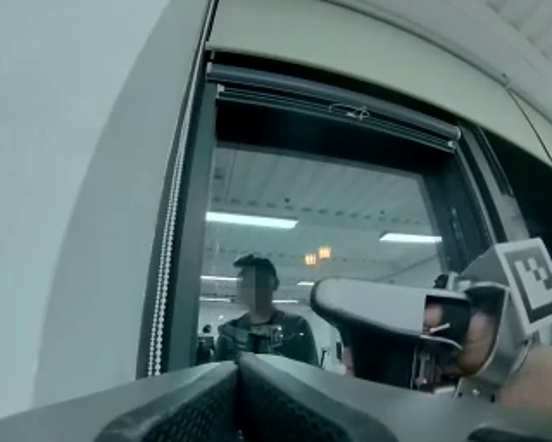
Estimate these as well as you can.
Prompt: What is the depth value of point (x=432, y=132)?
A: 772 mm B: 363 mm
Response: A

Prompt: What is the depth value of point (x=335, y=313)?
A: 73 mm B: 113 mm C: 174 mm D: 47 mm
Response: C

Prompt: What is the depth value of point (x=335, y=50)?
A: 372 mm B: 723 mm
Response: B

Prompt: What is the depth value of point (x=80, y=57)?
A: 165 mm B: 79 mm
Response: A

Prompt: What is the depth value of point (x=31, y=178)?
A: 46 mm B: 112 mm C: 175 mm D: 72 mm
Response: B

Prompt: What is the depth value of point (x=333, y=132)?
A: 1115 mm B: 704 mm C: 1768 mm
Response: B

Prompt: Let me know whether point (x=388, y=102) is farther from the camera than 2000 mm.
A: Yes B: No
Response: B

